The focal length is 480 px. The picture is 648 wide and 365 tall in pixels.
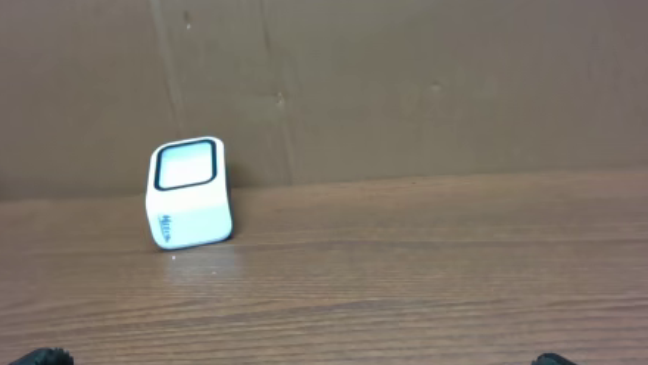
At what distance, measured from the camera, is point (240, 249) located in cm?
51.1

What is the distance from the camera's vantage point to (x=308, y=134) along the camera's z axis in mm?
638

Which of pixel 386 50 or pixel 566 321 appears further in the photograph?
pixel 386 50

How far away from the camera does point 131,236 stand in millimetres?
570

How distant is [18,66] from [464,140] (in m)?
0.618

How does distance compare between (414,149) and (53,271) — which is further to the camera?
(414,149)

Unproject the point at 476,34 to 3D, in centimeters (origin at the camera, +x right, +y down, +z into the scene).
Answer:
(17.3, -16.8, 55.9)

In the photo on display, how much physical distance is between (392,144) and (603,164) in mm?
258

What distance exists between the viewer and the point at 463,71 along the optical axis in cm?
57.8

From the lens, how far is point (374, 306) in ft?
1.314

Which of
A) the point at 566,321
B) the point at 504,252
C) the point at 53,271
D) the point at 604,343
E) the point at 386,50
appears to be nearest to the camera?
the point at 604,343

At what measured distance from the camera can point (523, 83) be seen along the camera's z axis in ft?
1.886

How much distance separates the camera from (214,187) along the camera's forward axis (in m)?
0.512

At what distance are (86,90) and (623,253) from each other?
664mm

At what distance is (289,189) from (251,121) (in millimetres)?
104

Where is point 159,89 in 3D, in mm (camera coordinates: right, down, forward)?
(-222, -126, 638)

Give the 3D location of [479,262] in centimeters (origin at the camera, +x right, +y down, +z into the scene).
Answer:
(14.1, 7.4, 44.0)

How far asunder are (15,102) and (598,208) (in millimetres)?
768

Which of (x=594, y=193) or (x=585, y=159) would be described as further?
(x=585, y=159)

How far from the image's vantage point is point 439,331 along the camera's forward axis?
0.365m

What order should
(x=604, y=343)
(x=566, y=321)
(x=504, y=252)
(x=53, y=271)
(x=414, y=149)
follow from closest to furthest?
(x=604, y=343) < (x=566, y=321) < (x=504, y=252) < (x=53, y=271) < (x=414, y=149)

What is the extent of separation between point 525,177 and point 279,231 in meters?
0.306

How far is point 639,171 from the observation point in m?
0.569
